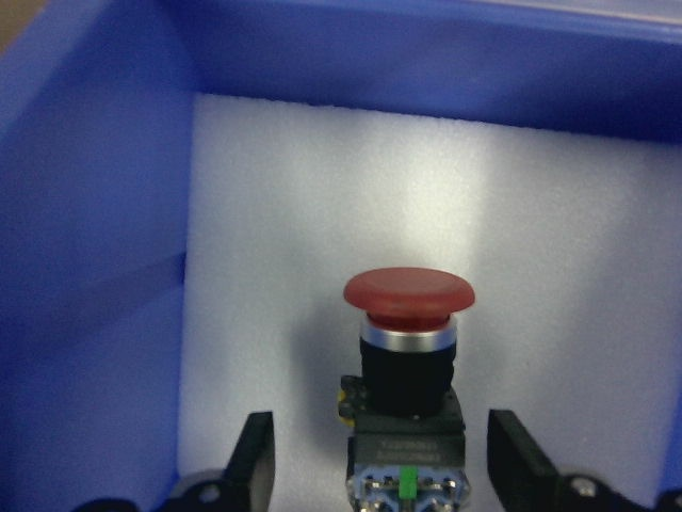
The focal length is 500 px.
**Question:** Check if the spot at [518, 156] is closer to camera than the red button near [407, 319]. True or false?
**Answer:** false

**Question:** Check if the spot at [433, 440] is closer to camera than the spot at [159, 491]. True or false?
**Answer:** true

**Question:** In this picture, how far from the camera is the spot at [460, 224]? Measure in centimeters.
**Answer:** 17.0

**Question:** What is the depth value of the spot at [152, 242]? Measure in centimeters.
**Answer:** 15.0

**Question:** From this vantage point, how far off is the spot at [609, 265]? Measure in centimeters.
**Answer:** 17.0

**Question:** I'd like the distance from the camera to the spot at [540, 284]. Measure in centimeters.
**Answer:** 17.2

